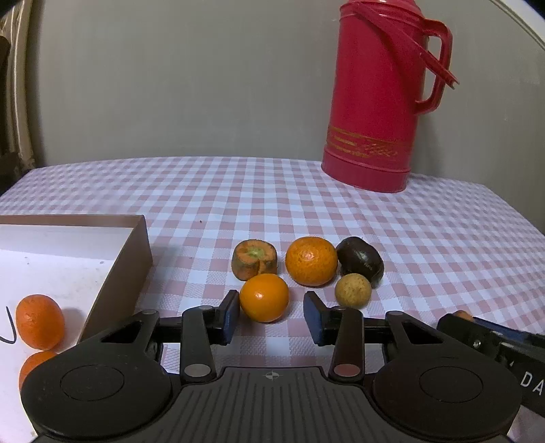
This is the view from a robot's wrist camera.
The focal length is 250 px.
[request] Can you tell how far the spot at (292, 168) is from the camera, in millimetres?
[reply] 398 millimetres
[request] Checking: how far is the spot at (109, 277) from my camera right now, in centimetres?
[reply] 11.7 centimetres
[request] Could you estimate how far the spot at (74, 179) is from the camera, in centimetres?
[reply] 33.9 centimetres
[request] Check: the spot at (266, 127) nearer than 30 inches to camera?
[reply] yes
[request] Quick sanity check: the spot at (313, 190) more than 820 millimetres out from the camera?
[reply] no
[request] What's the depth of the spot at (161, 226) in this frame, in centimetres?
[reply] 24.0 centimetres
